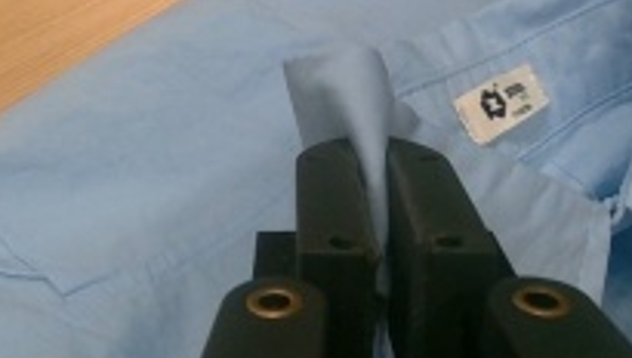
3D dist the point at (90, 131) to the collar at (340, 97): 13 centimeters
the collar at (340, 97) distance from lens: 11 centimeters
the point at (627, 100) depth value: 17 centimeters
the point at (386, 180) z-depth: 10 centimeters
depth reading for the point at (57, 217): 20 centimeters
